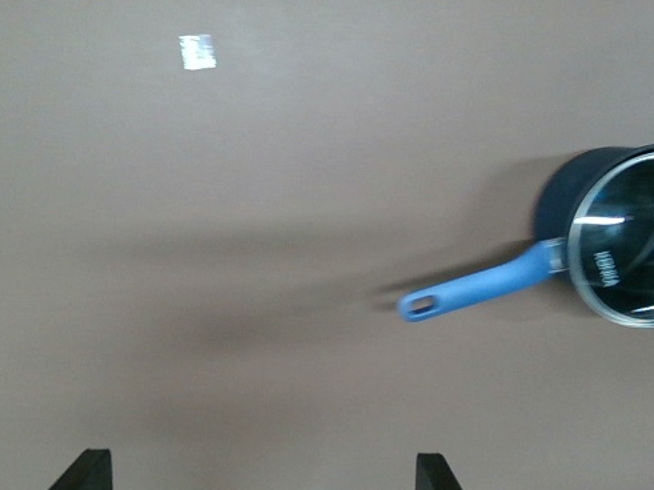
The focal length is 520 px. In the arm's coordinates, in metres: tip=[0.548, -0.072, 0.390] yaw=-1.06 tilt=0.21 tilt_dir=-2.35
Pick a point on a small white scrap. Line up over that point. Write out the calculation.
Small white scrap: at (197, 48)
Going straight down, the gripper lands at: (265, 219)
Gap right in the image ≈ -0.059 m
Gap up in the image ≈ 0.169 m
Image right, in the arm's axes = (cos(yaw), sin(yaw)) = (cos(-1.06), sin(-1.06)) = (0.489, -0.872)
Image up, in the arm's axes = (-sin(yaw), cos(yaw)) = (0.872, 0.489)
Move = gap right × image right + gap up × image up = -0.059 × (0.489, -0.872) + 0.169 × (0.872, 0.489) = (0.119, 0.134) m
Goal = tip + move = (0.548, -0.072) + (0.119, 0.134) = (0.667, 0.062) m
Length of the move = √(0.119² + 0.134²) = 0.179 m
Lined up to begin with (within 0.02 m)? 0.179 ≥ 0.02, so no
